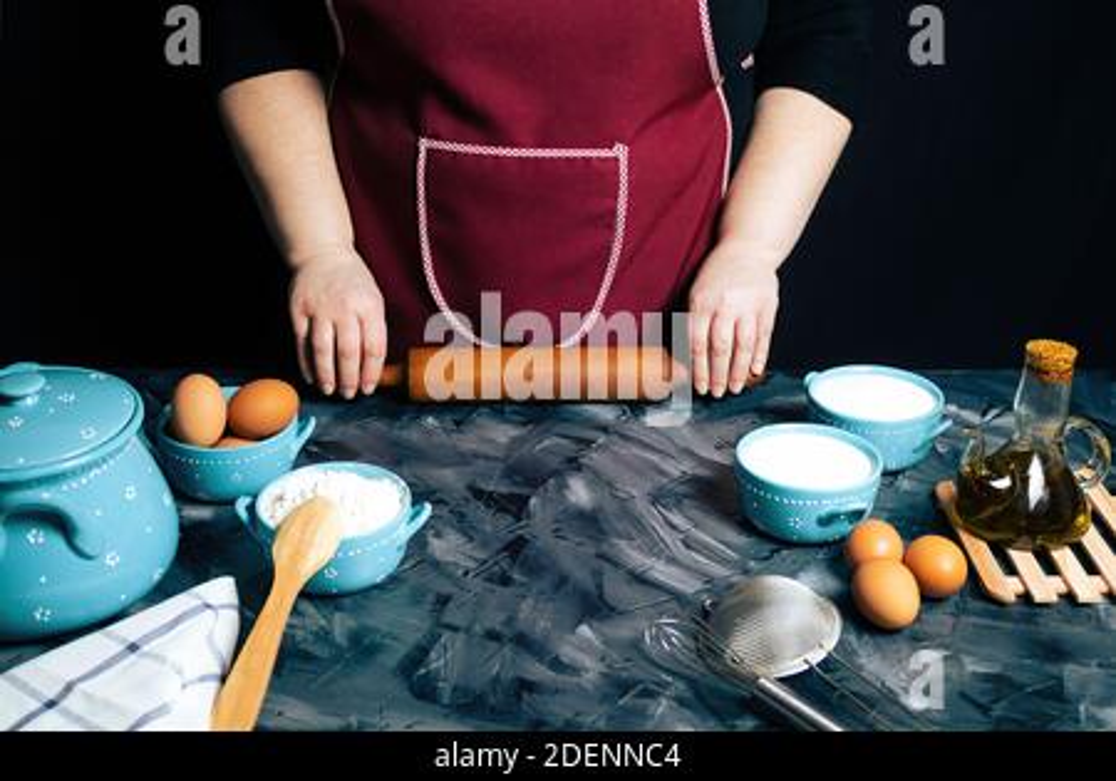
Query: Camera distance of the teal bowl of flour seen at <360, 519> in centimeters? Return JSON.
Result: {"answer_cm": 139}
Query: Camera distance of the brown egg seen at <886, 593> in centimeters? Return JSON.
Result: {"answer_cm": 133}
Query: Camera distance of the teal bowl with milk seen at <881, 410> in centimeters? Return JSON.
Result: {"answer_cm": 156}
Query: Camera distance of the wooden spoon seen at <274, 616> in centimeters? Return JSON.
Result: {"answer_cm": 129}
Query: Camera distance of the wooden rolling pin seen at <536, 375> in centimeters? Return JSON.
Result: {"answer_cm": 161}
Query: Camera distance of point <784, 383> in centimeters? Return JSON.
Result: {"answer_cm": 169}
